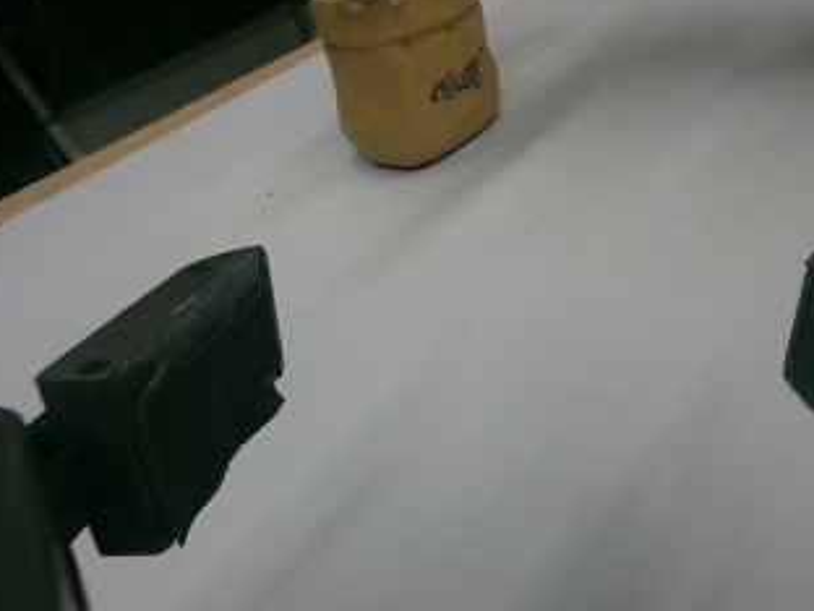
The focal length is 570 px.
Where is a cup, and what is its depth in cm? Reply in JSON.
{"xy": [405, 82], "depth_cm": 25.0}
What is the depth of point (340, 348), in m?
0.199
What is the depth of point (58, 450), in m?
0.063
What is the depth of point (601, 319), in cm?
18.7
